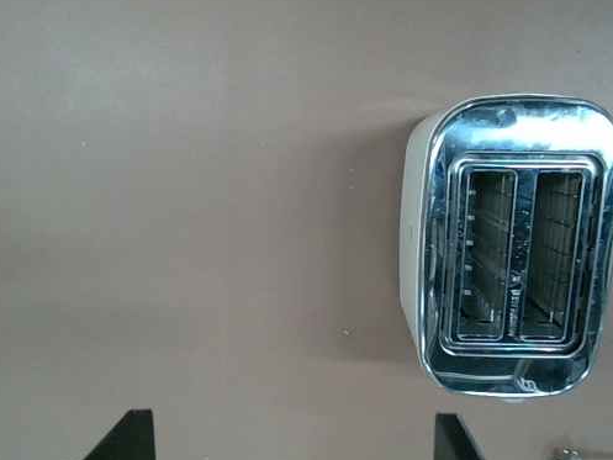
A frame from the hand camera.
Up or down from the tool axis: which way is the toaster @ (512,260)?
Up.

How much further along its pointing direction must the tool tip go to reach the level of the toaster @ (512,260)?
About 21.9 centimeters.

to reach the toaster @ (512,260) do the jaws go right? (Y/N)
Y

